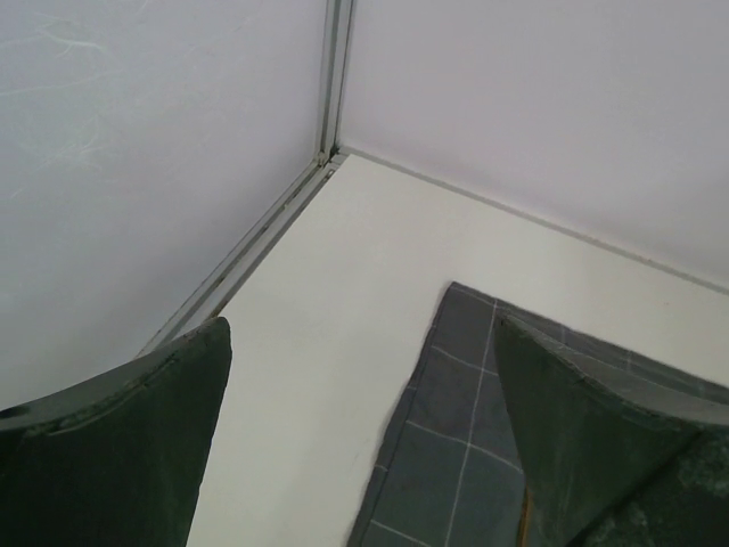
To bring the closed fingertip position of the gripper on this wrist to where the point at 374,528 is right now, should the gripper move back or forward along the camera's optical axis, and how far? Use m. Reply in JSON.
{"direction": "forward", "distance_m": 0.219}

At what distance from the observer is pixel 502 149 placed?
2.191ft

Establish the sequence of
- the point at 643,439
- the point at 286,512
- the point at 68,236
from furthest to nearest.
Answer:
the point at 286,512, the point at 68,236, the point at 643,439

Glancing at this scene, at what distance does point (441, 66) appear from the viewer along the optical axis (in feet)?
2.041

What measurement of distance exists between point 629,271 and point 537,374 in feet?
2.078

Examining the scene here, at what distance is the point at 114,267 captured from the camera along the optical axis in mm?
405

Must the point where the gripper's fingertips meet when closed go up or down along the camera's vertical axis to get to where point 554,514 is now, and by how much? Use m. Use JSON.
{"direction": "down", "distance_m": 0.038}

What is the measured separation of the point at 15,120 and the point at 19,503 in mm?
301

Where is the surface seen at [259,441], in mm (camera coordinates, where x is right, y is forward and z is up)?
(-100, 405, -153)

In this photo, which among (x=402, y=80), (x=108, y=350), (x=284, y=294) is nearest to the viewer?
(x=108, y=350)

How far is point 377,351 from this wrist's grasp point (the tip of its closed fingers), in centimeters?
34.6

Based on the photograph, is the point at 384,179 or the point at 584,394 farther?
the point at 384,179

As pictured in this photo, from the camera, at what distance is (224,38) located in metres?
0.426

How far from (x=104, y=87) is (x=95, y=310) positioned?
0.197 meters

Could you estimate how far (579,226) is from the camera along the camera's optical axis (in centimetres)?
69.9

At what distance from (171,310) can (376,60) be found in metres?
0.453

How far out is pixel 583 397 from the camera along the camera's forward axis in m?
0.089

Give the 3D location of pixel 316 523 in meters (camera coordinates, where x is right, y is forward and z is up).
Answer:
(-0.043, 0.368, -0.208)

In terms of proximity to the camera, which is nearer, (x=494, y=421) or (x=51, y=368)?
(x=51, y=368)

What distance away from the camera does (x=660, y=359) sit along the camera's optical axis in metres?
0.543

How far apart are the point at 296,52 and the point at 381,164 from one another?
0.221 metres

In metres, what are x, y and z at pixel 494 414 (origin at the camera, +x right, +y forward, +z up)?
(0.131, 0.455, -0.144)

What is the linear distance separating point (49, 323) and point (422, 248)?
42.4cm

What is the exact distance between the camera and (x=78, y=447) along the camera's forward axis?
70 millimetres

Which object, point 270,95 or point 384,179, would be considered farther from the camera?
point 384,179

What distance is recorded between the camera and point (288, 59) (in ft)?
1.816

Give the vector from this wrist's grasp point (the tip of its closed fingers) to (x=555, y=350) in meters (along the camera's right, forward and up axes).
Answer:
(0.049, -0.039, 0.000)
